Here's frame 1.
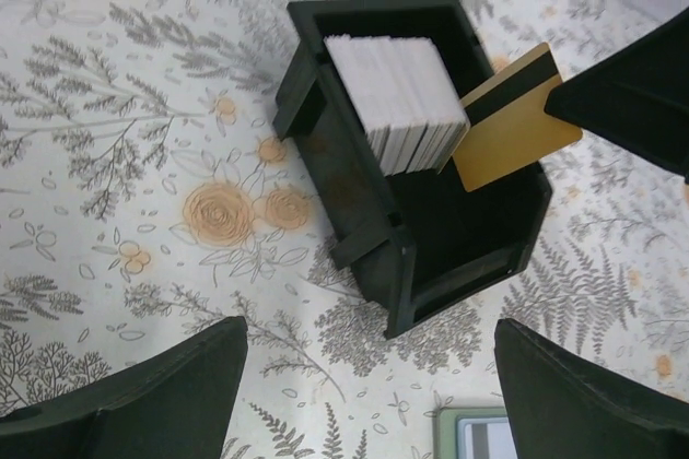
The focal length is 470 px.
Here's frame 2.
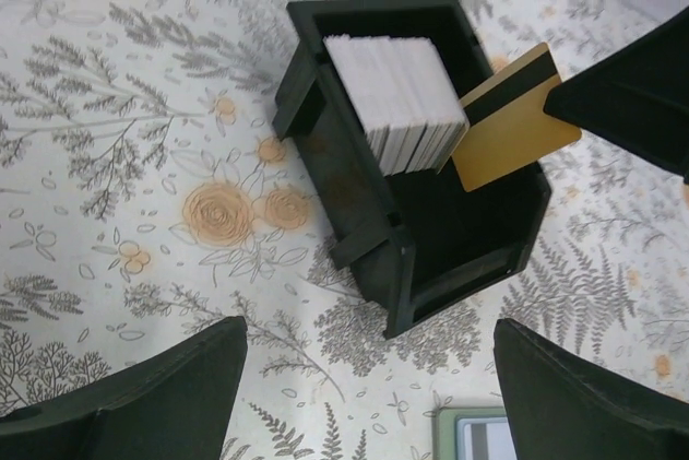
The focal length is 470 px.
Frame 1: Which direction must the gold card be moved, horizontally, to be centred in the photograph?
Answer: left
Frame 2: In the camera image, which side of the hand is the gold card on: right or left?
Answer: right
